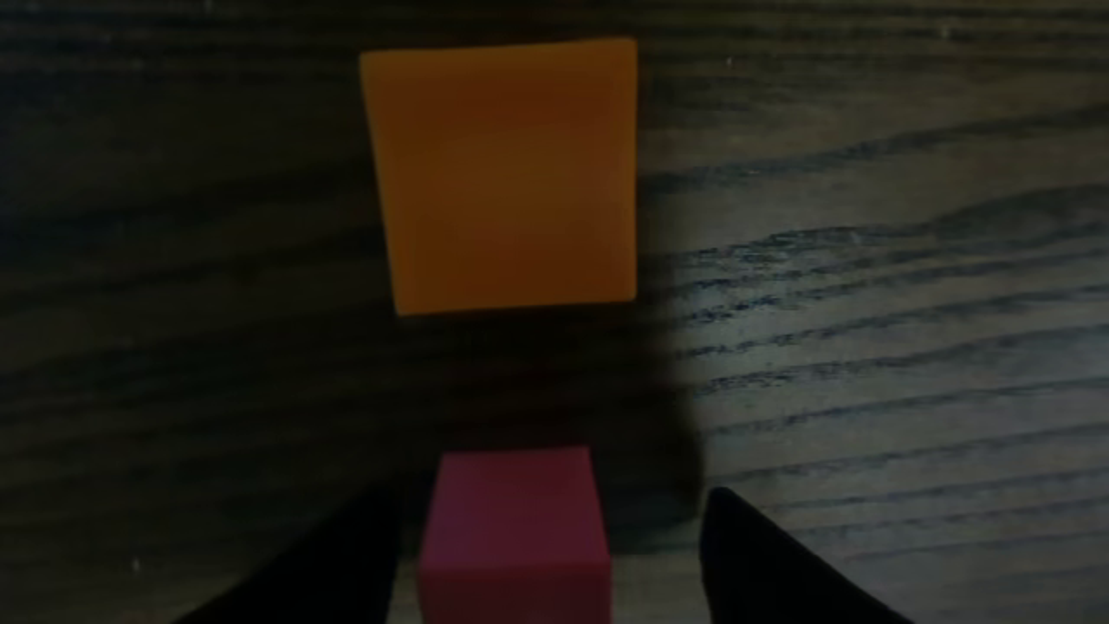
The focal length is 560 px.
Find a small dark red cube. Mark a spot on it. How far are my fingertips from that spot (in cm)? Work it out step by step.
Where the fingertips would meet: pixel (543, 521), depth ≈ 9.6 cm
Small dark red cube: pixel (517, 531), depth ≈ 7.8 cm
Forward = object depth - fingertip depth = 7.8 - 9.6 = -1.8 cm
Right of the fingertips ≈ -0.4 cm
Down from the fingertips ≈ -0.5 cm
Straight-line distance = √(forward² + right² + down²) = √((-1.8)² + (-0.4)² + (-0.5)²) = 1.9 cm
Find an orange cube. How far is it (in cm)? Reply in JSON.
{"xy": [503, 174], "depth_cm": 5.4}
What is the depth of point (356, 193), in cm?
8.1
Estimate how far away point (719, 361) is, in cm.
9.2
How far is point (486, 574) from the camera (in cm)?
7.2
